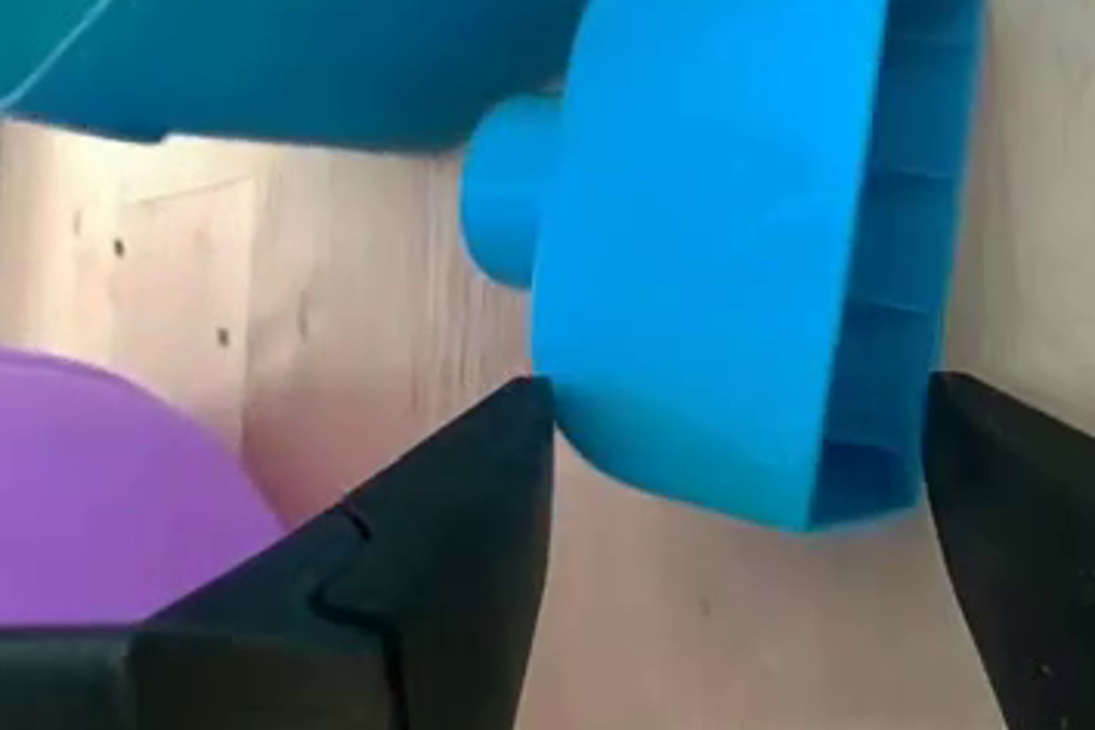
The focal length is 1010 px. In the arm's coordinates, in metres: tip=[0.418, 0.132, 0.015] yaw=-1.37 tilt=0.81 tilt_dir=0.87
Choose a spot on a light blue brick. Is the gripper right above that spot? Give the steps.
Light blue brick: at (756, 199)
Going straight down, the gripper lands at: (731, 407)
Gap right in the picture ≈ 0.011 m
Gap up in the picture ≈ 0.018 m
Picture right, in the arm's axes = (cos(yaw), sin(yaw)) = (cos(-1.37), sin(-1.37)) = (0.199, -0.980)
Picture up, in the arm's axes = (-sin(yaw), cos(yaw)) = (0.980, 0.199)
Move = gap right * picture right + gap up * picture up = 0.011 * (0.199, -0.980) + 0.018 * (0.980, 0.199) = (0.020, -0.007) m
New position = tip + move = (0.418, 0.132) + (0.020, -0.007) = (0.438, 0.125) m
Length of the move = sqrt(0.020^2 + (-0.007)^2) = 0.021 m
Lined up (within 0.02 m)? 0.021 >= 0.02, so no
